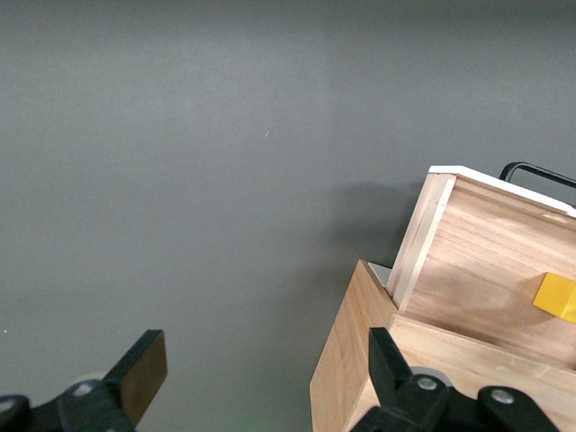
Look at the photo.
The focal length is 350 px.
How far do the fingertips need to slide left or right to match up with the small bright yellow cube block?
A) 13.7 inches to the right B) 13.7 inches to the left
A
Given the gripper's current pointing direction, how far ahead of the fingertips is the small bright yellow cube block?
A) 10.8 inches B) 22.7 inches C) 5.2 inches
A
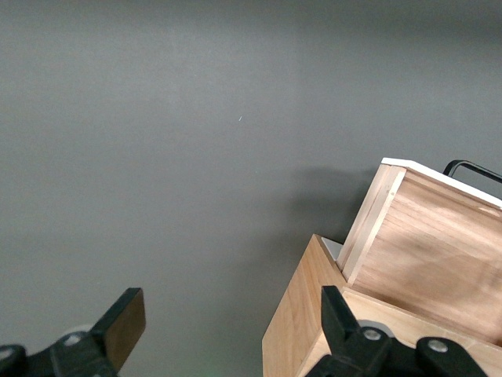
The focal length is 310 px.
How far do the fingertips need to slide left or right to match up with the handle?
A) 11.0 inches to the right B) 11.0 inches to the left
A
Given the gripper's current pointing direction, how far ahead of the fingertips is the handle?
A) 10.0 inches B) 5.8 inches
A
